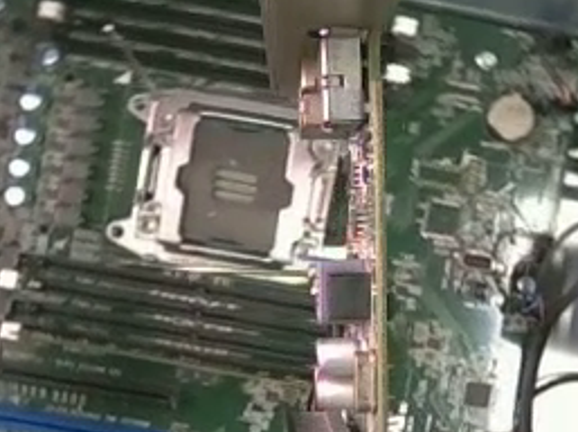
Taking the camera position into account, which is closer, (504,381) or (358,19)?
(358,19)

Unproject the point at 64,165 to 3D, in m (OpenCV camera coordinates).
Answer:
(-0.097, -0.021, 0.388)

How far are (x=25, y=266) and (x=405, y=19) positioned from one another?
0.630 ft

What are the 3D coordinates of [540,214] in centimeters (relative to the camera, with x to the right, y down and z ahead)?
(11.2, 0.0, 39.4)

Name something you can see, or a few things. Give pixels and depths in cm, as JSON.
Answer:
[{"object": "gpu", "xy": [347, 361], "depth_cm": 14.9}, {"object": "processor socket", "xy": [228, 178], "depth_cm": 38.8}, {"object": "green motherboard", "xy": [140, 338], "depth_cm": 38.3}]

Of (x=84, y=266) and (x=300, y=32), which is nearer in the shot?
(x=300, y=32)

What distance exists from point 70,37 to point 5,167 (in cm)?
6.3

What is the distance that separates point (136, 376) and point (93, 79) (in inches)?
5.12

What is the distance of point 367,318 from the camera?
0.15 metres

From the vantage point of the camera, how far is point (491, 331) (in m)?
0.39

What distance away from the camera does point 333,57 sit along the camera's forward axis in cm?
15.3

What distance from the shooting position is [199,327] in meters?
0.38

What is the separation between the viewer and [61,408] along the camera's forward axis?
0.38 metres

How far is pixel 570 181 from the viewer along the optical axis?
407mm

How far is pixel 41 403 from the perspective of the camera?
381mm

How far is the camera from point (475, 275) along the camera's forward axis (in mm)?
391

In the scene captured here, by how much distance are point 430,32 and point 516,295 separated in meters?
0.12
